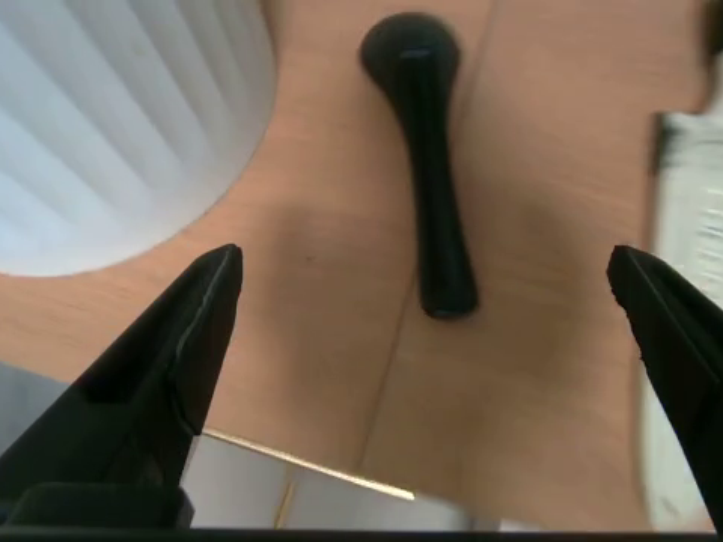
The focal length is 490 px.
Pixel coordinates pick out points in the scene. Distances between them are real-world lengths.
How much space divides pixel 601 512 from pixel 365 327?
11.4cm

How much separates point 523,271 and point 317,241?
0.09 meters

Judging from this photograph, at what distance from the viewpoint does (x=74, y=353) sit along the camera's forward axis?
210 millimetres

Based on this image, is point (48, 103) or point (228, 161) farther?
point (228, 161)

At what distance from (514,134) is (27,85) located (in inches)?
7.87

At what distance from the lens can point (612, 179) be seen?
233 mm

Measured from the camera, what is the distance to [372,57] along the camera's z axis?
9.39 inches

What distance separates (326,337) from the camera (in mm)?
207

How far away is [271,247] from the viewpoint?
0.22 meters

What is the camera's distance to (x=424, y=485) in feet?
0.61

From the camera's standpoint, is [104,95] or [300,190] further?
[300,190]

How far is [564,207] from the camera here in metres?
0.23

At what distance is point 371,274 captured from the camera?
0.22 m

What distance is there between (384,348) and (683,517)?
126 millimetres

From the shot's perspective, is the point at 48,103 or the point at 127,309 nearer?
the point at 48,103

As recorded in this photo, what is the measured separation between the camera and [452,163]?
0.24 meters

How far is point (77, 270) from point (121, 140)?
8.0 centimetres

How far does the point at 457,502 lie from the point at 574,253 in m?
0.12

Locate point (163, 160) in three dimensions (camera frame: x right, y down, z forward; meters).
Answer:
(-0.073, -0.041, 0.189)

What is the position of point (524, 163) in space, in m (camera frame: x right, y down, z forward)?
(0.081, -0.053, 0.240)

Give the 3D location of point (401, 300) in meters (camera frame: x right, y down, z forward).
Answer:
(0.018, 0.013, 0.214)
